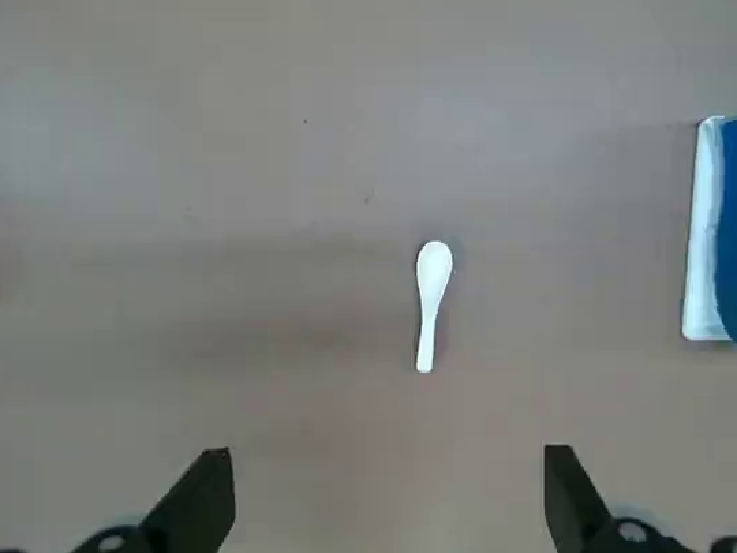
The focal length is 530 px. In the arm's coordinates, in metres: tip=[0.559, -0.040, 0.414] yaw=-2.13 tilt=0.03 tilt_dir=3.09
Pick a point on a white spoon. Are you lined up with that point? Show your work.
White spoon: pixel (434, 258)
Spot straight below the gripper: (409, 260)
Error right in the picture ~ 0.026 m
Error up in the picture ~ 0.004 m
Picture right, in the arm's axes = (cos(yaw), sin(yaw)) = (cos(-2.13), sin(-2.13)) = (-0.531, -0.848)
Picture up, in the arm's axes = (-sin(yaw), cos(yaw)) = (0.848, -0.531)
Move = error right * picture right + error up * picture up = 0.026 * (-0.531, -0.848) + 0.004 * (0.848, -0.531) = (-0.010, -0.024) m
New position = tip + move = (0.559, -0.040) + (-0.010, -0.024) = (0.549, -0.064) m
Distance to move = sqrt((-0.010)**2 + (-0.024)**2) = 0.026 m
Lined up (within 0.02 m)? 0.026 >= 0.02, so no
